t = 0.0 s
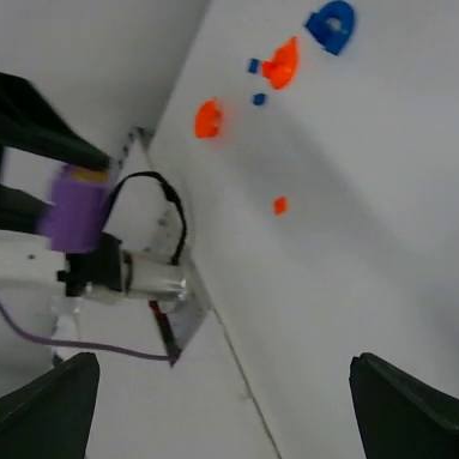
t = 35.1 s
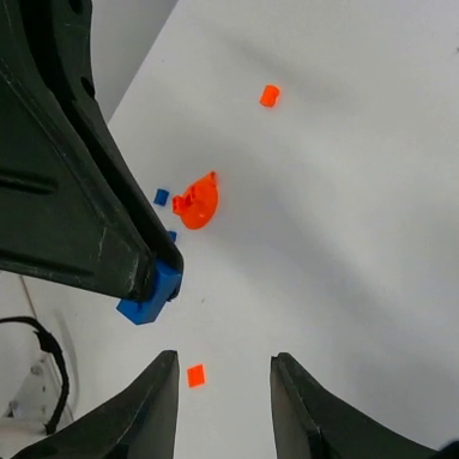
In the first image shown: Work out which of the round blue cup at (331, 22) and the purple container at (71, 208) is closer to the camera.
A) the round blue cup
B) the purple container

B)

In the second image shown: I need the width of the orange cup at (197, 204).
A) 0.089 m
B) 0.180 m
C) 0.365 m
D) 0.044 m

D)

